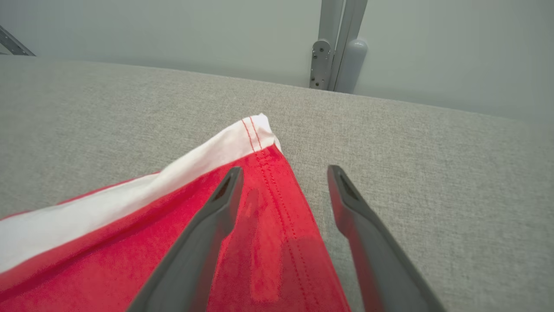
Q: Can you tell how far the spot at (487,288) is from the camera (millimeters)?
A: Roughly 111 mm.
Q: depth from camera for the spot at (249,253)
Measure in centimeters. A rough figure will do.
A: 12 cm.
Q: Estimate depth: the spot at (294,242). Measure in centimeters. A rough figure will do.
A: About 12 cm.
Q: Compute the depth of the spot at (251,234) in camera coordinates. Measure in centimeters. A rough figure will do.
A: Maybe 12 cm.
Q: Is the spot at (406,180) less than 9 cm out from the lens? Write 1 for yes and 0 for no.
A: 0
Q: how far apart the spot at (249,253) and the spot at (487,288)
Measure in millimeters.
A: About 133 mm apart.
